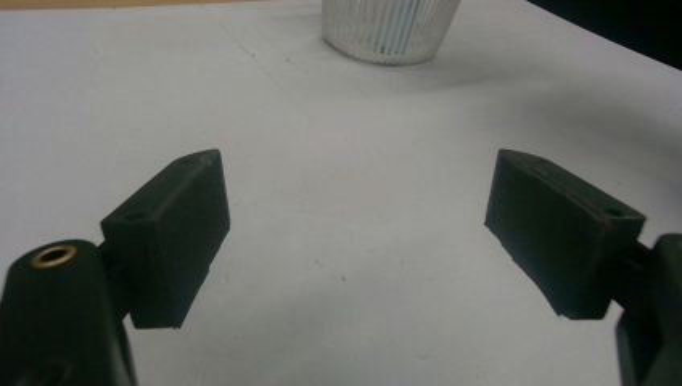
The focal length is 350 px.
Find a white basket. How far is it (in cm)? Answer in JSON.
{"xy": [386, 31], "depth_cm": 30.4}
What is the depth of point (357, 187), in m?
0.210
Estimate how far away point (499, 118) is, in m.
0.301
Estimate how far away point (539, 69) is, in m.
0.399
